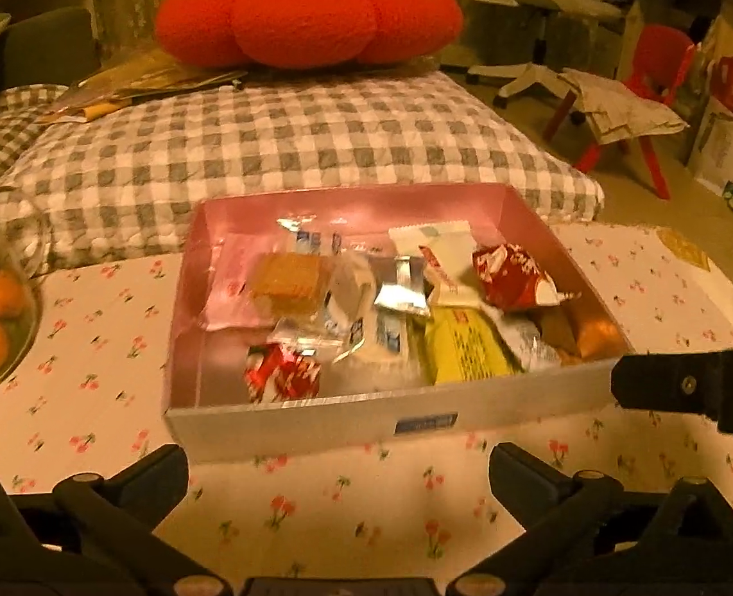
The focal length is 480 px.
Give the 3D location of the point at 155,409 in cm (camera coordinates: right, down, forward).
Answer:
(-12.5, 6.5, 25.8)

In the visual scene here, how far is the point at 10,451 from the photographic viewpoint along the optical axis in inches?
8.87

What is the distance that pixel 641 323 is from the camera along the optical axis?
329 mm

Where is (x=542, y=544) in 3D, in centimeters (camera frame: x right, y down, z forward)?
(3.0, 4.0, 6.7)

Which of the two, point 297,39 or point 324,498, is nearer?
point 324,498

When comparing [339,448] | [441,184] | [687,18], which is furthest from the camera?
[687,18]

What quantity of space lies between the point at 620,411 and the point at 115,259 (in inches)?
15.68

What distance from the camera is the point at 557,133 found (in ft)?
4.922

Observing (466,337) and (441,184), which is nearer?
(466,337)

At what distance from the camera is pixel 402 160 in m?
0.395

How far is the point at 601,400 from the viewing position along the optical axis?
25.9cm

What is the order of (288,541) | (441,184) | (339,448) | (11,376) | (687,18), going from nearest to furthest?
(288,541), (339,448), (11,376), (441,184), (687,18)

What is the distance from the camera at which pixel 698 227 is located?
1125mm

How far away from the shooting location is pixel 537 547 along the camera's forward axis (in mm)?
67

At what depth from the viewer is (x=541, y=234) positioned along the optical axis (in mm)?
342

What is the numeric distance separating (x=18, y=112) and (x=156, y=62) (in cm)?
30.5

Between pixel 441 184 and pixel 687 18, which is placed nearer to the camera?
pixel 441 184

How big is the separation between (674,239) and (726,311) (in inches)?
4.44

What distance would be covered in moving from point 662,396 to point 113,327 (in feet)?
1.076

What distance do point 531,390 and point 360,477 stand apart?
9.9cm

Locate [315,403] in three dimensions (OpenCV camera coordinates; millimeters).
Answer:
(-23, 48, 211)

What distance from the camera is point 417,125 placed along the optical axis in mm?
412

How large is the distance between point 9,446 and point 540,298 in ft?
1.109
